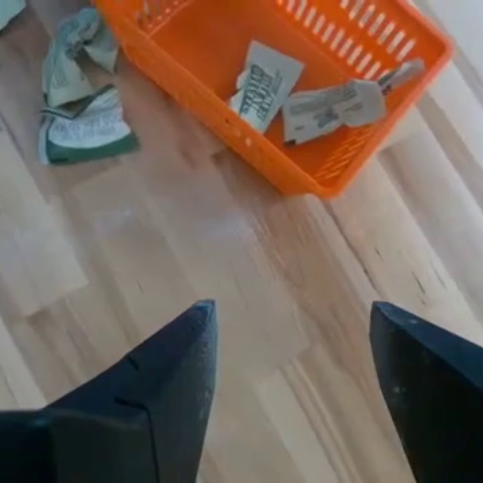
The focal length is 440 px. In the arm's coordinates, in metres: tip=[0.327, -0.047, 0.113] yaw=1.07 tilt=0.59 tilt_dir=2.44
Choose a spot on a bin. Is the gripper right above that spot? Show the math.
Bin: at (195, 54)
Going straight down, the gripper lands at: (245, 328)
Error right in the image ≈ -0.031 m
Error up in the image ≈ 0.155 m
Image right, in the arm's axes = (cos(yaw), sin(yaw)) = (cos(1.07), sin(1.07)) = (0.480, 0.877)
Image up, in the arm's axes = (-sin(yaw), cos(yaw)) = (-0.877, 0.480)
Move = error right * image right + error up * image up = -0.031 * (0.480, 0.877) + 0.155 * (-0.877, 0.480) = (-0.151, 0.047) m
Target = tip + move = (0.327, -0.047) + (-0.151, 0.047) = (0.176, 0.000) m
Length of the move = sqrt((-0.151)^2 + 0.047^2) = 0.158 m
Lined up (within 0.02 m)? 0.158 >= 0.02, so no
